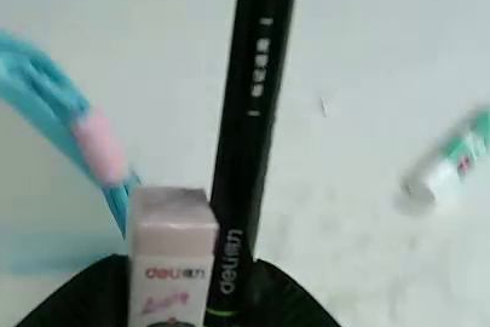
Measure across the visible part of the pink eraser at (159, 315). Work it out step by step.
Physical size ≈ 1.7 cm
Edges: (128, 314), (202, 318)
Size in the image = √((202 − 128)² + (318 − 314)²) = 74 px
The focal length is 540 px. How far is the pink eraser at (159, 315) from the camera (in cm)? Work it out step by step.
Depth = focal length × physical size ÷ size in the image = 540 × 1.7 ÷ 74 = 12.4 cm
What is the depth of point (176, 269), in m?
0.123
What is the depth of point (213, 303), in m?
0.133
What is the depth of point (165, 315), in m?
0.128
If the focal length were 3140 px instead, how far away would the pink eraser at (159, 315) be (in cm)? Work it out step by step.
Depth = focal length × physical size ÷ size in the image = 3140 × 1.7 ÷ 74 = 72.1 cm
